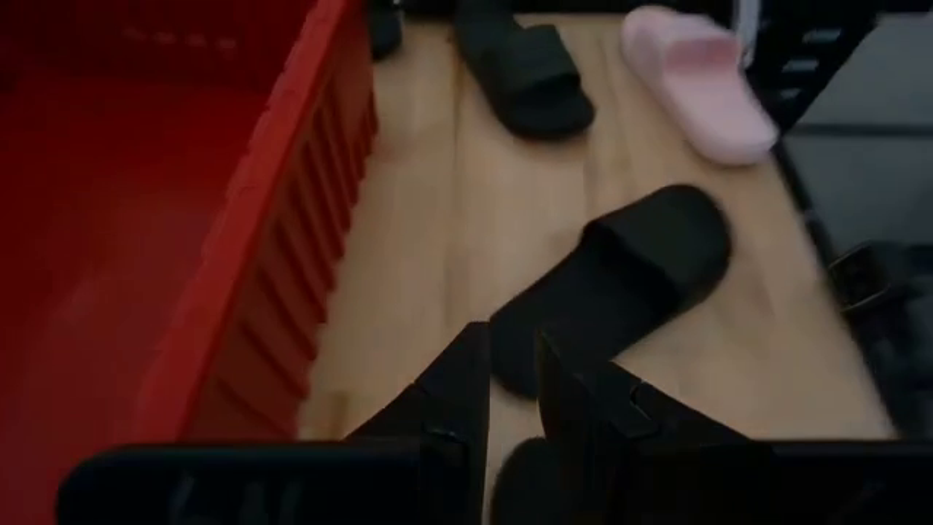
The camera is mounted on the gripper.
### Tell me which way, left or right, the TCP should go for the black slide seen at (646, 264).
Right.

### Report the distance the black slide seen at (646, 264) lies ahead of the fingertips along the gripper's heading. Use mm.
Around 232 mm.

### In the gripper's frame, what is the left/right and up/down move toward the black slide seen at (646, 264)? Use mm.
Right 119 mm and down 62 mm.

